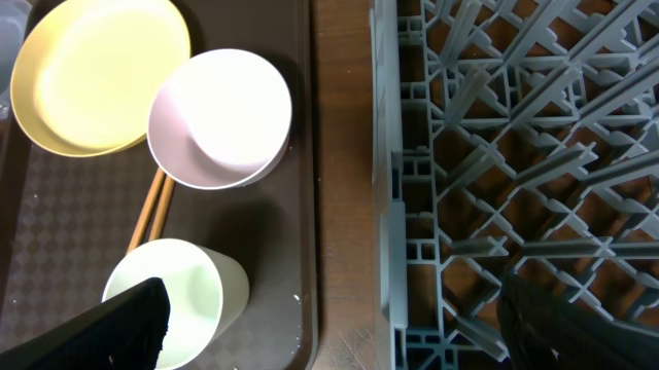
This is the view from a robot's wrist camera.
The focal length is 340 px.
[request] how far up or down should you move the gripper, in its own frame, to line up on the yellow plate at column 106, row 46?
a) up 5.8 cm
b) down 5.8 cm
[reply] a) up 5.8 cm
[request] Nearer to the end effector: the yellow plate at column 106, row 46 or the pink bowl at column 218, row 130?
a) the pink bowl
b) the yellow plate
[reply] a) the pink bowl
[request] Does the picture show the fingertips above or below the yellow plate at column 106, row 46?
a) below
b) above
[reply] a) below
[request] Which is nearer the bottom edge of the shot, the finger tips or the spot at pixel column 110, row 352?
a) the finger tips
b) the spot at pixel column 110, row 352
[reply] b) the spot at pixel column 110, row 352
